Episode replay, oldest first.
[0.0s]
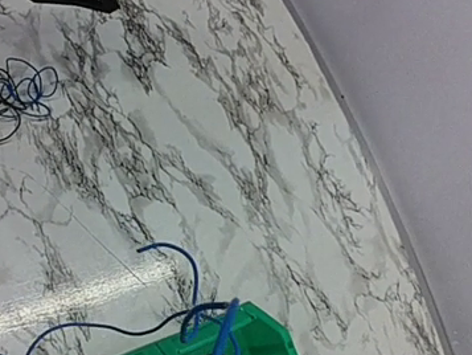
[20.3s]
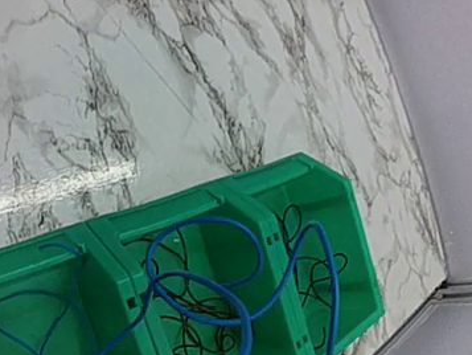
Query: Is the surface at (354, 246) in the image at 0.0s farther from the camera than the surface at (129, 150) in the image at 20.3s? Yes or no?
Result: Yes
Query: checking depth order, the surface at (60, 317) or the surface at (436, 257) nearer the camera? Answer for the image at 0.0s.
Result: The surface at (60, 317)
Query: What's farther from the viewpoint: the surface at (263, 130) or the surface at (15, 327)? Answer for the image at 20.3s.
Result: The surface at (263, 130)
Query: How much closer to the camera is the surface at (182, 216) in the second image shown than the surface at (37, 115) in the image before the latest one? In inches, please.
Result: 5.5in
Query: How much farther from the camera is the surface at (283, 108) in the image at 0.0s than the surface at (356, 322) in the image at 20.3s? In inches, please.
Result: 10.3in
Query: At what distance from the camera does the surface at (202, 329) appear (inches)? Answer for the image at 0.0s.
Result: 17.7in
